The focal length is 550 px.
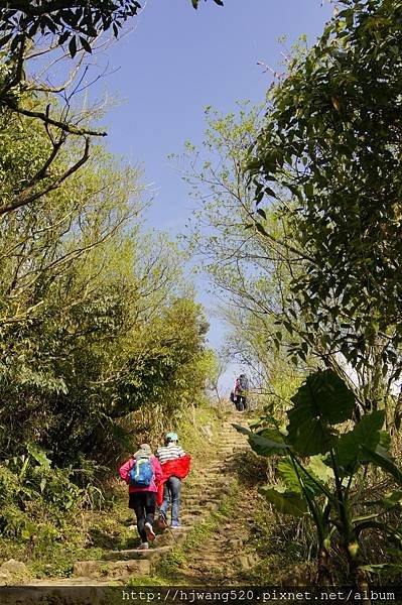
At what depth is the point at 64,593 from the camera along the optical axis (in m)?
5.51

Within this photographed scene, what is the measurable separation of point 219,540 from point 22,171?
625 centimetres

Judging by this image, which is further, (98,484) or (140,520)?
(98,484)

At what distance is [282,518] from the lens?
25.4 ft

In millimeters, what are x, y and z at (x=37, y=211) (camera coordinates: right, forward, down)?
(-2527, 8461, -1412)

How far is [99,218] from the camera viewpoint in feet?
31.8

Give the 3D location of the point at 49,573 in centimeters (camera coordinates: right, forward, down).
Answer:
(-198, 718, 355)

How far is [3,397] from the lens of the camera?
30.0 feet

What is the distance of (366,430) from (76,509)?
6824 mm

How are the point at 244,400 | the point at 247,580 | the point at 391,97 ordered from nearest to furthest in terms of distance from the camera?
1. the point at 391,97
2. the point at 247,580
3. the point at 244,400

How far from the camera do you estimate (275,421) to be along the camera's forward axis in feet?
14.5

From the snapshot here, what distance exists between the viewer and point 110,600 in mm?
5535

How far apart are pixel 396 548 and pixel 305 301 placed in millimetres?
3085

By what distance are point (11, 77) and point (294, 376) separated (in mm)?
7966

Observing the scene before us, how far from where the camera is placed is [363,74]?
260cm

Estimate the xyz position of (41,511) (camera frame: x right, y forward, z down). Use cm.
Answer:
(-256, 879, 336)

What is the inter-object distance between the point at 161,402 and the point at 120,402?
1.20m

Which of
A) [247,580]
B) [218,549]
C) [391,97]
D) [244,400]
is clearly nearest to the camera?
[391,97]

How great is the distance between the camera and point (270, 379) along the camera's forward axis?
32.9ft

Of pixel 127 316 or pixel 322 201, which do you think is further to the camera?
pixel 127 316

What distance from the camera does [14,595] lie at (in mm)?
5316

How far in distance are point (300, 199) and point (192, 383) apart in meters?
10.2

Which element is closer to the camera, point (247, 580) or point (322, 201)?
point (322, 201)
